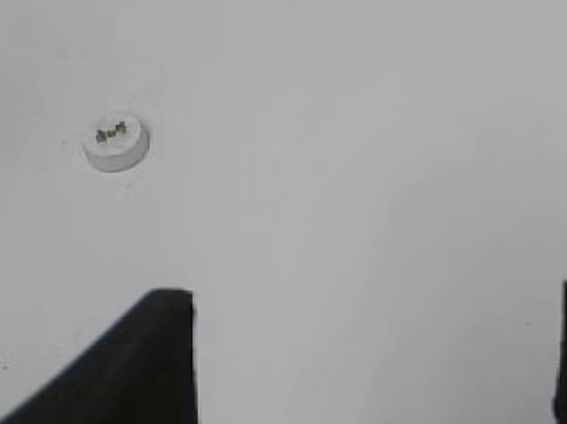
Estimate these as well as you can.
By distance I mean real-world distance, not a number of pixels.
<question>What's the spatial distance between the point at column 152, row 98 and the point at column 72, row 285?</question>
<answer>It comes to 4.2 inches.</answer>
<question>How do the point at column 405, row 371 and the point at column 402, row 97 compare, which is closer to the camera?</question>
<answer>The point at column 405, row 371 is in front.</answer>
<question>Roughly how far is the point at column 230, row 88 from the point at column 405, row 371 in the actual scene?</question>
<answer>Just about 7.0 inches.</answer>
<question>How distant is the point at column 45, row 223 from the point at column 229, row 364?</question>
<answer>Looks like 4.5 inches.</answer>
<question>So how far away from us is the point at column 229, row 364 in this picture?</question>
<answer>About 14.8 inches from the camera.</answer>
<question>Checking: how far is the point at column 45, row 223 from my camera right now?</question>
<answer>Its depth is about 16.6 inches.</answer>
<question>Say the depth of the point at column 230, row 88.</question>
<answer>Looks like 17.9 inches.</answer>
<question>Depth to the point at column 72, row 285, please.</question>
<answer>It's 15.8 inches away.</answer>
